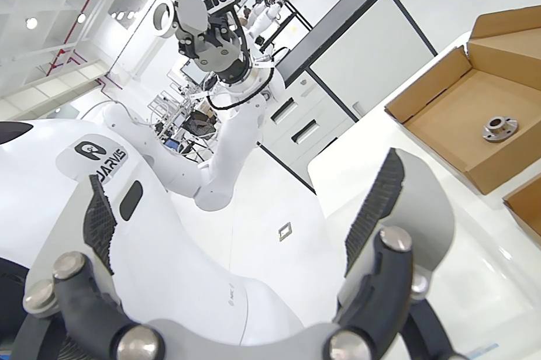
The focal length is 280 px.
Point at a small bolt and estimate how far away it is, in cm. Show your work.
Pixel: (70, 263)
Edge pixels: (53, 274), (83, 254)
Apparent size = √((83 − 53)² + (274 − 254)²) = 36 px
Real size ≈ 1.0 cm
Depth = focal length × real size / apparent size = 280 × 1.0 / 36 = 7.8 cm
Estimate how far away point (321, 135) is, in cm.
121.2
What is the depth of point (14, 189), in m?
0.272
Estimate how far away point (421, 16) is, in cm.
243.3
